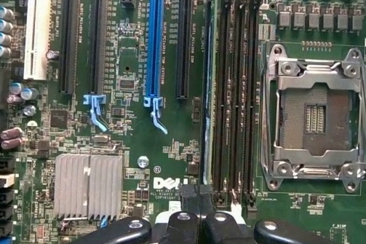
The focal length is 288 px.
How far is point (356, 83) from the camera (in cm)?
20.0
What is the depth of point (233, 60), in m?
0.205
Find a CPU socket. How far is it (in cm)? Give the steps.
Pixel: (314, 115)
Endpoints: (317, 178), (321, 60)
Span in the image = sqrt((321 - 317)^2 + (178 - 60)^2) = 118 px
Physical span ≈ 8.3 cm
Depth = focal length * physical span / span in the image = 288 * 8.3 / 118 = 20.3 cm
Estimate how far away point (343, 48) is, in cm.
20.7
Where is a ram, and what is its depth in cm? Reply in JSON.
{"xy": [206, 94], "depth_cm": 19.8}
